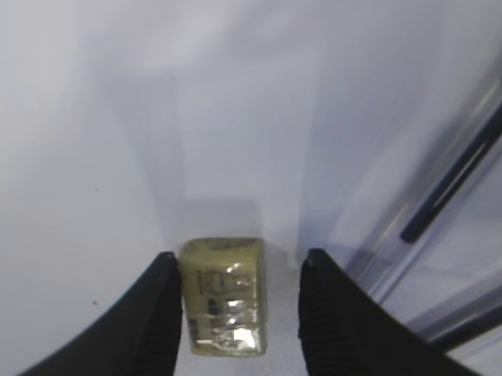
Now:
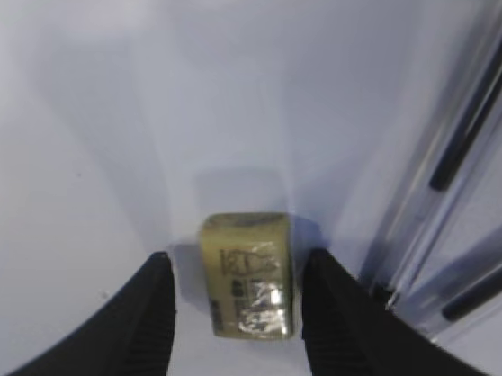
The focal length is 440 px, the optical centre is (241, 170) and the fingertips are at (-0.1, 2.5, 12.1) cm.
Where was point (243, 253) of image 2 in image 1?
[219, 274]
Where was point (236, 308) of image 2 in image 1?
[211, 326]
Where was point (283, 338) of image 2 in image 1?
[256, 355]
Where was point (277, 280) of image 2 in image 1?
[250, 299]
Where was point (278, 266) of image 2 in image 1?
[251, 286]
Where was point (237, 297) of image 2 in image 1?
[213, 315]
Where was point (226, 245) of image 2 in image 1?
[203, 266]
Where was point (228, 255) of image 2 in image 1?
[205, 275]
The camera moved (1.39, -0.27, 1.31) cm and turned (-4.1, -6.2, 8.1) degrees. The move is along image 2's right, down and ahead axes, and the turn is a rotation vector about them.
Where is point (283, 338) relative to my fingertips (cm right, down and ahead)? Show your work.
Same point in image 1: (256, 355)
Lens distortion: small
Without the rotation = (256, 355) rotated by (4.1, 6.2, -8.1) degrees = (326, 314)
Parallax in x = 326 − 283 = 43 px
Pixels from centre = 326 − 241 = 85 px
Depth = (focal length × move right − pixels from centre × move ahead) ÷ parallax = (440 × 1.39 − 85 × 1.31) ÷ 43 = (611.6 − 111.35) ÷ 43 = 500.25 ÷ 43 = 11.6 cm
Right of the camera = (x − centre x) × depth ÷ focal length = (283 − 241) × 11.6 ÷ 440 = 1.1 cm
Down from the camera = (y − centre y) × depth ÷ focal length = (338 − 170) × 11.6 ÷ 440 = 4.4 cm
Offset = (right, down, depth) − fingertips = (1.1, 4.4, 11.6) − (-0.1, 2.5, 12.1) = (1.2, 1.9, -0.5) cm
Is that point where the fingertips would close? maybe
